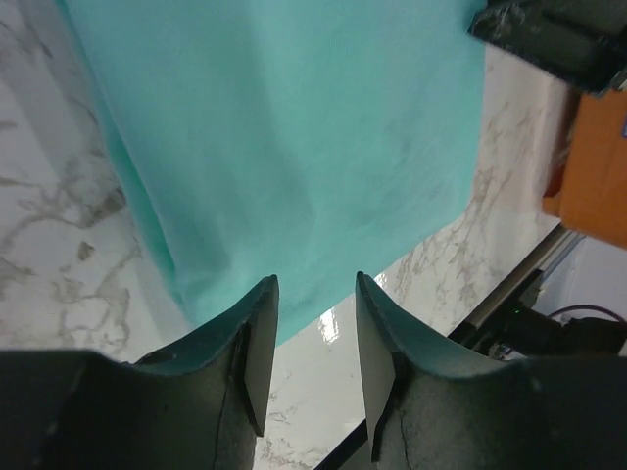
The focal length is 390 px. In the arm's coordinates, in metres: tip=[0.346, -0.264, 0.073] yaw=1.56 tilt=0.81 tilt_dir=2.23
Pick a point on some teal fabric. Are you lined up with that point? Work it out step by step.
Teal fabric: at (292, 139)
Spot straight below the gripper: (239, 237)
Offset right in the image ≈ 0.035 m
Offset up in the image ≈ 0.044 m
Image right, in the arm's axes = (cos(yaw), sin(yaw)) = (cos(1.56), sin(1.56)) = (0.011, 1.000)
Image up, in the arm's axes = (-sin(yaw), cos(yaw)) = (-1.000, 0.011)
Move = offset right × image right + offset up × image up = 0.035 × (0.011, 1.000) + 0.044 × (-1.000, 0.011) = (-0.044, 0.035) m
Goal = tip + move = (0.346, -0.264) + (-0.044, 0.035) = (0.302, -0.229) m
Distance to move = √((-0.044)² + 0.035²) = 0.056 m
Lined up (within 0.02 m)? 0.056 ≥ 0.02, so no
